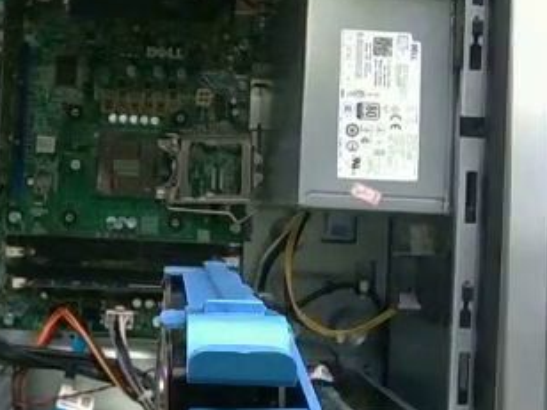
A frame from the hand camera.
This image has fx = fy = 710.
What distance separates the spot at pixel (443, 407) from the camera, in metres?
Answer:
around 0.380 metres
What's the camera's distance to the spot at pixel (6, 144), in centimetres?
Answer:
around 42.7 centimetres
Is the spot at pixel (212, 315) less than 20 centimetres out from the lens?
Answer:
yes
